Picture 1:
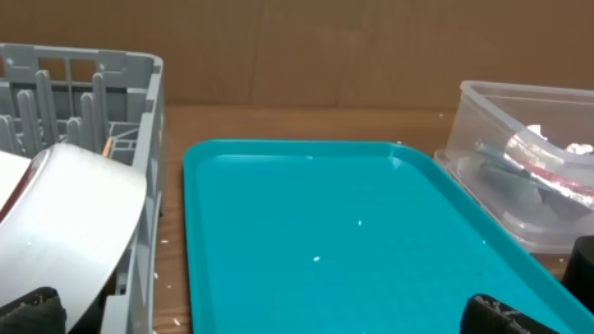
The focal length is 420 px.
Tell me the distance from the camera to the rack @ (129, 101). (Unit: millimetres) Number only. 464
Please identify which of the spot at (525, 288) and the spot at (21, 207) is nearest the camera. spot at (21, 207)
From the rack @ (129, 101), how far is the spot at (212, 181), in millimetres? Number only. 143
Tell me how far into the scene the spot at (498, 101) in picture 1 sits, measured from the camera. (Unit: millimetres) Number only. 538
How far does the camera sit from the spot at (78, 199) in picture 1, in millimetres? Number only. 193
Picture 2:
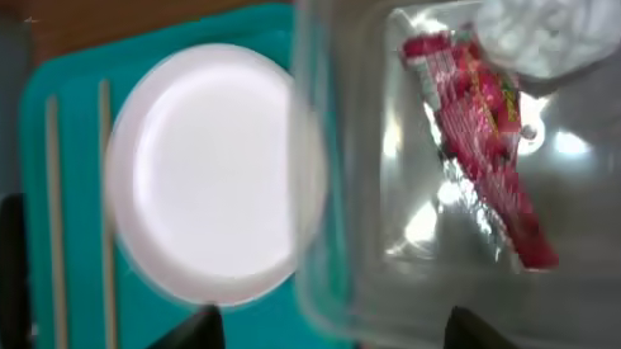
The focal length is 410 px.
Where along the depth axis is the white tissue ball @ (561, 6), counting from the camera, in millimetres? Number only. 169
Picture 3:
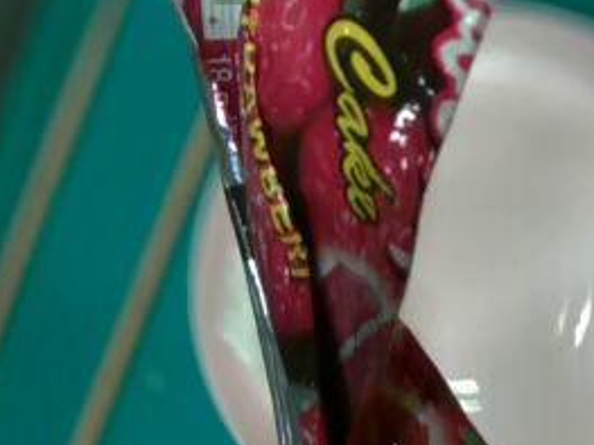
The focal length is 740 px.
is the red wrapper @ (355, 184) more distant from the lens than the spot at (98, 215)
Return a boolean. false
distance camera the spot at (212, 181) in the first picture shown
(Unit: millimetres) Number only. 429
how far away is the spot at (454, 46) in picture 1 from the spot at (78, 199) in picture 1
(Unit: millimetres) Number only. 642
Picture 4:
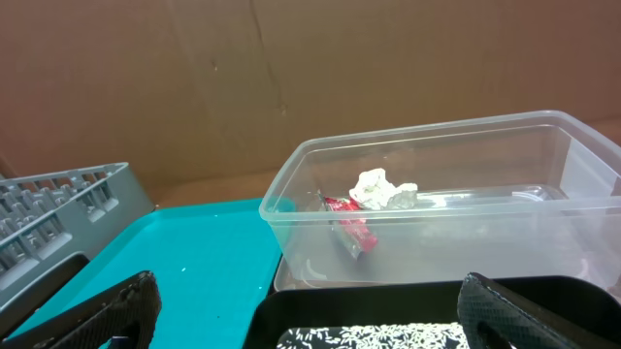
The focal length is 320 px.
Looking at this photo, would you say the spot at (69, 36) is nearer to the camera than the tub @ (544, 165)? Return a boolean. false
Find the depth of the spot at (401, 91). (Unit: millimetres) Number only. 558
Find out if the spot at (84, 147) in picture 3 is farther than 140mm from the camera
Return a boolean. true
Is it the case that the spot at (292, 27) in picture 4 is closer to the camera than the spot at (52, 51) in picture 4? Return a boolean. true
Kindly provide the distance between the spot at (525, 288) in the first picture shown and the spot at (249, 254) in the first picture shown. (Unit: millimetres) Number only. 240
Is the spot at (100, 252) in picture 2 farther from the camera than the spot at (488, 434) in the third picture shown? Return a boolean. true
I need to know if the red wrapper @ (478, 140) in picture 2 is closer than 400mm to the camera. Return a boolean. true
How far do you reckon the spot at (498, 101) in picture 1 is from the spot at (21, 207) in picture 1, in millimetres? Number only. 530
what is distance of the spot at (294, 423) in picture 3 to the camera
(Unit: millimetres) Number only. 82
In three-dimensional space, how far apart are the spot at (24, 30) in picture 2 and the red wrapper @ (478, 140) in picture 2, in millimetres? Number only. 435
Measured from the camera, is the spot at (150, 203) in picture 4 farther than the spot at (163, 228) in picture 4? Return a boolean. true
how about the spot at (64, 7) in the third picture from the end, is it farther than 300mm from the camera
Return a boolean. true
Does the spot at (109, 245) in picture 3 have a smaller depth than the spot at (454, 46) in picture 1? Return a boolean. true
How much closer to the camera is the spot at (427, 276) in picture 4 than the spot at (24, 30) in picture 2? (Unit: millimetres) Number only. 116
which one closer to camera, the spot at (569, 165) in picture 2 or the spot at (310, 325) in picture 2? spot at (569, 165) in picture 2
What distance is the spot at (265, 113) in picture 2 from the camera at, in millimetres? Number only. 291
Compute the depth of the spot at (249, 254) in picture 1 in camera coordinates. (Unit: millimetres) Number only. 347
